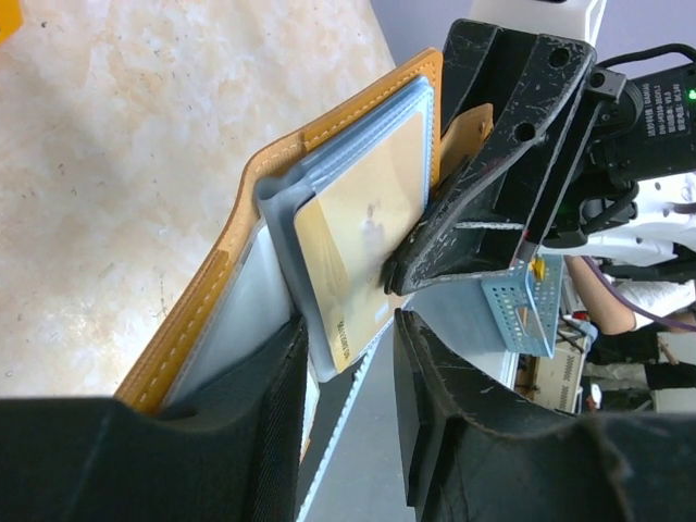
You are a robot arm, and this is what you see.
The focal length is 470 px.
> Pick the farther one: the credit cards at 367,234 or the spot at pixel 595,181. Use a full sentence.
Out of the credit cards at 367,234 and the spot at pixel 595,181, the one further from the camera is the spot at pixel 595,181.
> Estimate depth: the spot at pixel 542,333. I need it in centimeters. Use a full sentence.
The camera is separated from the spot at pixel 542,333 by 83.1 cm.
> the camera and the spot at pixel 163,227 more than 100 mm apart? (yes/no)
yes
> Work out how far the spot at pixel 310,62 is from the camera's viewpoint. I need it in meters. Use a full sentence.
The camera is separated from the spot at pixel 310,62 by 0.481 m.
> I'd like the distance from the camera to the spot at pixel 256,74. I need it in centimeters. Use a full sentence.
The camera sees the spot at pixel 256,74 at a depth of 41.2 cm.
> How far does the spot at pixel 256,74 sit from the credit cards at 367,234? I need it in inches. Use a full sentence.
The actual distance between the credit cards at 367,234 and the spot at pixel 256,74 is close to 12.7 in.
